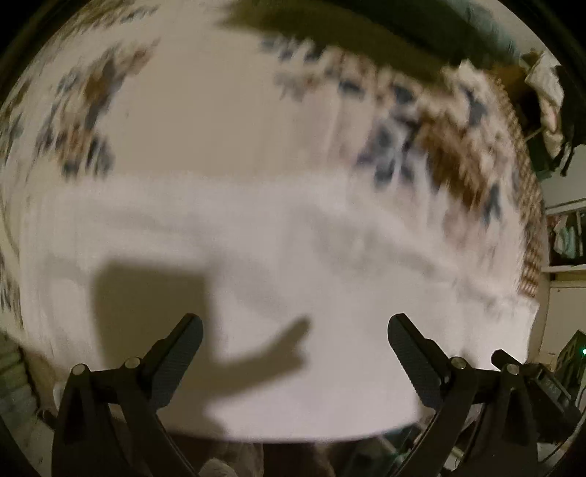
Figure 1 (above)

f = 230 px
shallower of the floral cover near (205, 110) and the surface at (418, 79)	The floral cover near (205, 110).
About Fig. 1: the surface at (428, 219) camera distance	7.7 in.
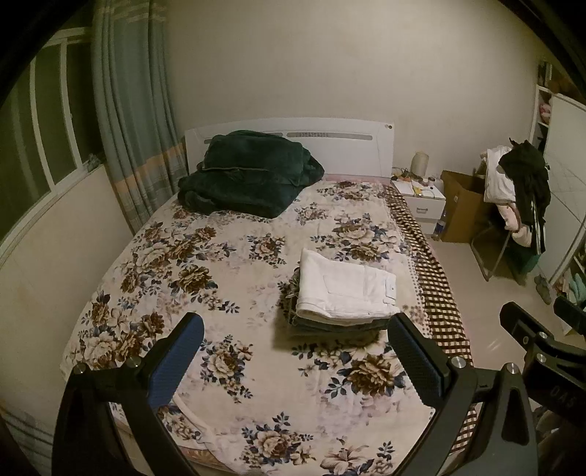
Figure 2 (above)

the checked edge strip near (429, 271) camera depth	34.6 in.
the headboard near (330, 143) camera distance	63.9 in.
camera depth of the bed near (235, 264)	37.9 in.
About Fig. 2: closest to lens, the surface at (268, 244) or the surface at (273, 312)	The surface at (273, 312).
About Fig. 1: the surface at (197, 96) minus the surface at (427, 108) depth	-2.3 in.
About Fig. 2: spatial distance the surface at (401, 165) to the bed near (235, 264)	65.5 in.
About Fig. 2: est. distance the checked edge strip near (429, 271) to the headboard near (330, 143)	48.7 in.
